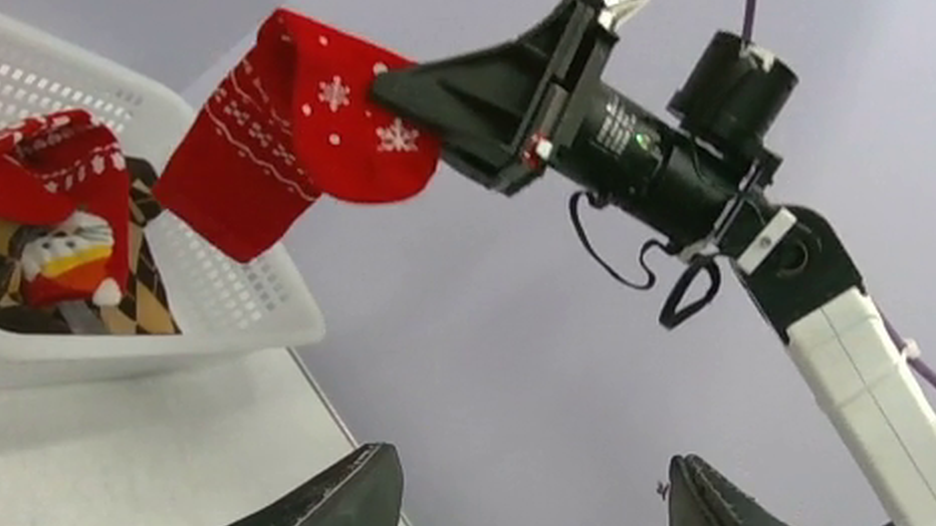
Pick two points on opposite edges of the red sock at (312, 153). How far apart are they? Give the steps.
True span ≈ 10.3 cm
Edge pixels: (219, 85), (378, 201)
Span in the image = √((378 - 219)² + (201 - 85)²) = 197 px
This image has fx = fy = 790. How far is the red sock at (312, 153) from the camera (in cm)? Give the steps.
Depth = focal length · true span / span in the image = 790 · 10.3 / 197 = 41.3 cm
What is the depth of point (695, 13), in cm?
78.6
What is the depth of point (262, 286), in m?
0.692
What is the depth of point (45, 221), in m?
0.518
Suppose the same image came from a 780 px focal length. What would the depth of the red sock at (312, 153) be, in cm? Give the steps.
Depth = focal length · true span / span in the image = 780 · 10.3 / 197 = 40.8 cm
